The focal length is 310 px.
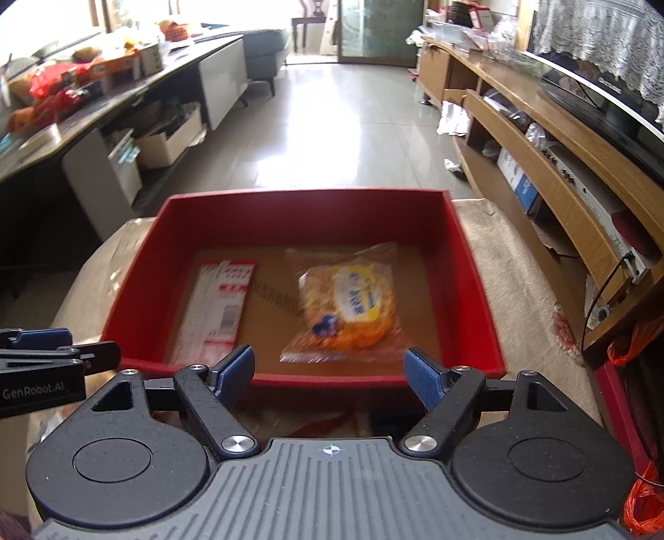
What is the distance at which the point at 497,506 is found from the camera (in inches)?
1.39

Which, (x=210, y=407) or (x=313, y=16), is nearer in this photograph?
(x=210, y=407)

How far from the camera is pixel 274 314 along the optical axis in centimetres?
26.9

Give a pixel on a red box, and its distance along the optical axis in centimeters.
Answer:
(291, 204), 28.3 centimeters

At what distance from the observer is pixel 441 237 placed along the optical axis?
272 millimetres

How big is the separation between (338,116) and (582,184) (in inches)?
43.50

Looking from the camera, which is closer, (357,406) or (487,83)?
(357,406)

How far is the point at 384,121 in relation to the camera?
1206mm

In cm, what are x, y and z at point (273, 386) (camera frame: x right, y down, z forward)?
(-3.3, 6.0, 16.8)

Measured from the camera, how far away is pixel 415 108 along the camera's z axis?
4.399 ft

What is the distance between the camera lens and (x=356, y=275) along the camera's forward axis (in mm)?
255

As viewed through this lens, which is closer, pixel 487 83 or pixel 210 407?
pixel 210 407

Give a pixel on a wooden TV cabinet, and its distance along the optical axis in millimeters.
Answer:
[540,137], 439 millimeters

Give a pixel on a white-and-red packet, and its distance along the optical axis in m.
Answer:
(216, 312), 0.259 m

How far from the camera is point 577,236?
349mm

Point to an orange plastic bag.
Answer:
(639, 499)

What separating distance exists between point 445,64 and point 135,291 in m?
1.28

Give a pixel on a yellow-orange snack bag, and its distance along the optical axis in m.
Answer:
[353, 308], 0.235 m

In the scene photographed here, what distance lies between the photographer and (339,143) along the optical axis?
1048 millimetres

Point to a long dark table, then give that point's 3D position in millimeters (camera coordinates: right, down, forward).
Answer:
[125, 100], at (-412, -360, 439)

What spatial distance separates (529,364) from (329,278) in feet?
0.64

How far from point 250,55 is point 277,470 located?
1.68 m

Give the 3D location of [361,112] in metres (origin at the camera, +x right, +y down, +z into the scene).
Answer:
(0.140, -0.771, 1.272)
